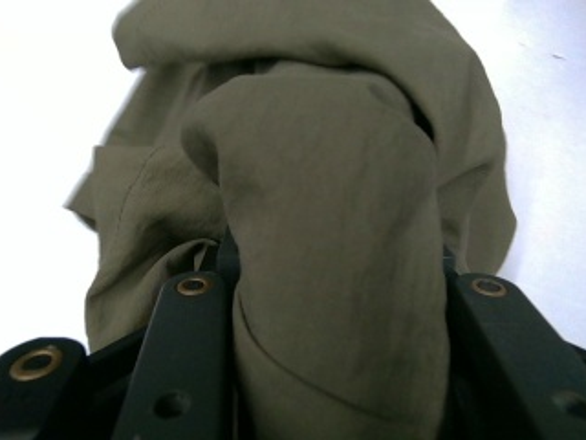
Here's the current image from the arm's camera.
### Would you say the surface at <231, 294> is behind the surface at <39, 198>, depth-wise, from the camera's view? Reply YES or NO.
NO

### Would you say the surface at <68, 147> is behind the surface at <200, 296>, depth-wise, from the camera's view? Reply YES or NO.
YES

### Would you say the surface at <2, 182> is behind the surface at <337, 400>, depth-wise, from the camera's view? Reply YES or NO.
YES

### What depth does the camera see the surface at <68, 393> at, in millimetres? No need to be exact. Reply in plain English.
About 56 millimeters from the camera.

